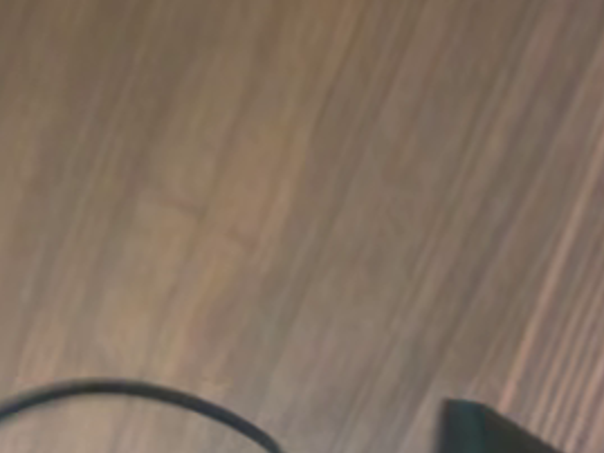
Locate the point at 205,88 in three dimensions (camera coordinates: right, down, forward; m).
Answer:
(-0.055, -0.079, 0.408)

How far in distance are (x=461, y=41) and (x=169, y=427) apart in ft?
0.792

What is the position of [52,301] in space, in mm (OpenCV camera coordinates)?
(-159, 49, 451)

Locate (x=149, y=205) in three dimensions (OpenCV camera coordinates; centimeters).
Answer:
(-9.0, -1.2, 41.9)

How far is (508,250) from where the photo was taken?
316mm

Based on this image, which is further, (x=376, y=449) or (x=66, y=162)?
(x=66, y=162)

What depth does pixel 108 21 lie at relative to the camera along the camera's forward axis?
459 mm

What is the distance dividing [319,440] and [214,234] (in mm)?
116

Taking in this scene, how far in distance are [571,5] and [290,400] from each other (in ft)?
0.689

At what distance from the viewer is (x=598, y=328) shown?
29.7cm

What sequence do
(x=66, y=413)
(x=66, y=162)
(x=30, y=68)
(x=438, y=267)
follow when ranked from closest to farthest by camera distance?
1. (x=438, y=267)
2. (x=66, y=413)
3. (x=66, y=162)
4. (x=30, y=68)

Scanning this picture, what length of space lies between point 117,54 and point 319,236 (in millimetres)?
193

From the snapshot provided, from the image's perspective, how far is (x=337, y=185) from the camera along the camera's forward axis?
1.174 ft

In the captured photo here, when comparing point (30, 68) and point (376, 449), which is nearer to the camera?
point (376, 449)

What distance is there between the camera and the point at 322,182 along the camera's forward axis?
0.362 metres

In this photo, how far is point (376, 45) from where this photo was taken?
357 mm

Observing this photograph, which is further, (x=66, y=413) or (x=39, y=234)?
(x=39, y=234)

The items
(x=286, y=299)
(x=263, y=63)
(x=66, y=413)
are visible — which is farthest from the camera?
(x=66, y=413)

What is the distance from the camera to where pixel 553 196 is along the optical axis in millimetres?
310

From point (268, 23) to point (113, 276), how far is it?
0.172 metres

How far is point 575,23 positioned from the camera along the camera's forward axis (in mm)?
314

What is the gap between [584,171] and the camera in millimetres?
305

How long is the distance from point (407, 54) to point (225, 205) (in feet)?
0.393
